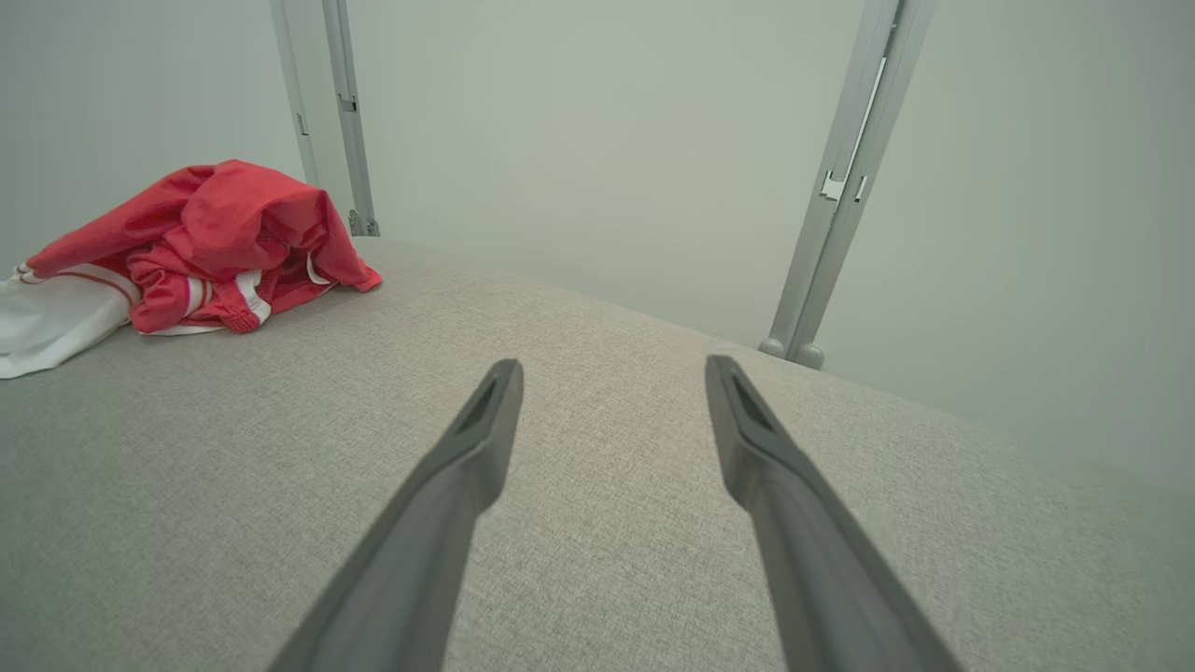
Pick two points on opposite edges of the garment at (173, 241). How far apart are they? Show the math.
Actual span ≈ 12.4 cm
Endpoints: (161, 179), (191, 334)
Span in the image = sqrt((191 - 161)^2 + (334 - 179)^2) = 158 px
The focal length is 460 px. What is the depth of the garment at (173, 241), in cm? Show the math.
Distance = focal length * actual span / span in the image = 460 * 12.4 / 158 = 36.1 cm
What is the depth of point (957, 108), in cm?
51.0
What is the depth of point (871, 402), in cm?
37.4
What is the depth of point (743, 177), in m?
0.644
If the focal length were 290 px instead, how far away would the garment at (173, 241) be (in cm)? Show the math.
Distance = focal length * actual span / span in the image = 290 * 12.4 / 158 = 22.8 cm
